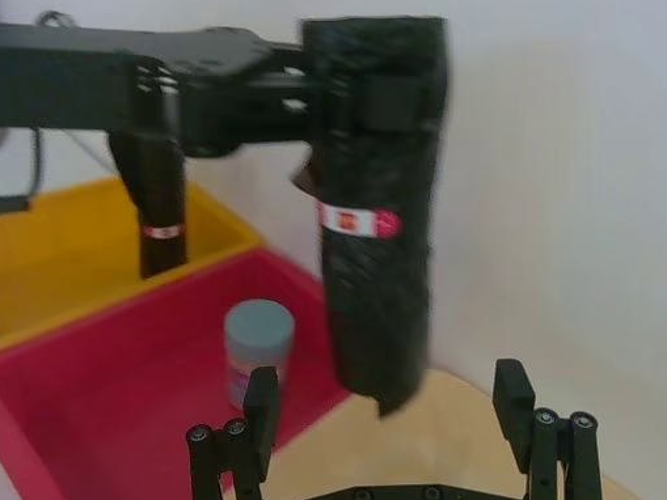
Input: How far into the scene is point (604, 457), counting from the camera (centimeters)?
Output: 31.3 cm
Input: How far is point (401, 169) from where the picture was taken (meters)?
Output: 0.184 m
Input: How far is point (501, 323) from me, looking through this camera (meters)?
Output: 0.336 m
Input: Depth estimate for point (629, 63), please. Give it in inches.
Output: 9.1 in
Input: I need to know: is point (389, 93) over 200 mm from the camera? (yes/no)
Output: No
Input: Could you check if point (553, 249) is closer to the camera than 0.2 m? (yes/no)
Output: No
